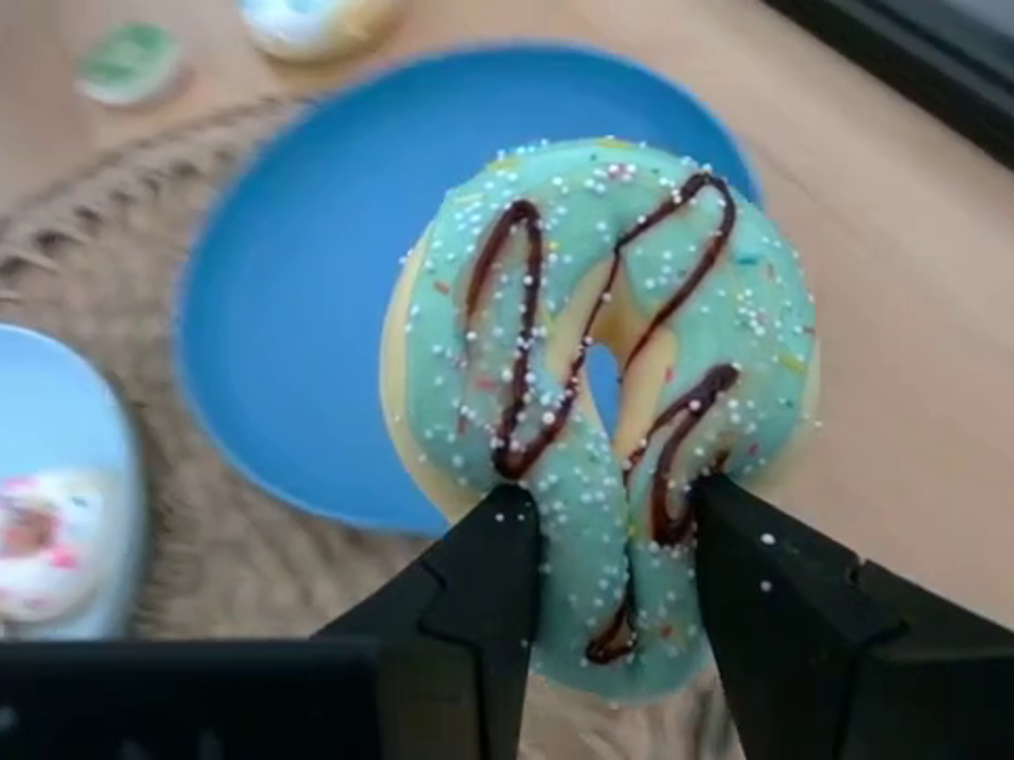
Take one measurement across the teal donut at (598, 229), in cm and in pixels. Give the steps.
Physical span ≈ 5.4 cm
Opposite edges: (402, 329), (753, 475)
Span in pixels = sqrt((753 - 402)^2 + (475 - 329)^2) = 380 px
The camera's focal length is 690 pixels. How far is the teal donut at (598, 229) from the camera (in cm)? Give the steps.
Depth = focal length * physical span / span in pixels = 690 * 5.4 / 380 = 9.8 cm
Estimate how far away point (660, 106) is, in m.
0.24
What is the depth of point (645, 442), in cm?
9.6
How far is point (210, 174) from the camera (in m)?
0.31
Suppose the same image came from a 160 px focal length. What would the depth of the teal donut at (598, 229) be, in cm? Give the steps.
Depth = focal length * physical span / span in pixels = 160 * 5.4 / 380 = 2.3 cm
